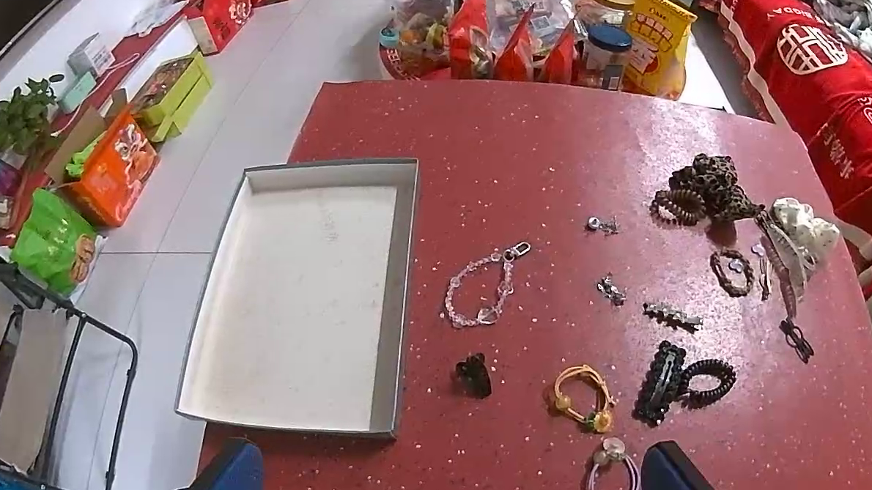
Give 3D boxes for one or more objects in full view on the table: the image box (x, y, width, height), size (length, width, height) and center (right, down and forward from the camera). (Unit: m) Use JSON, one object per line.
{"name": "black hair clip", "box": [455, 352, 37, 46], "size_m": [0.032, 0.021, 0.029], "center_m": [0.034, 0.109, 0.365]}
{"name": "white rectangular tray", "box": [177, 159, 241, 278], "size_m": [0.291, 0.217, 0.022], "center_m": [-0.136, 0.034, 0.438]}

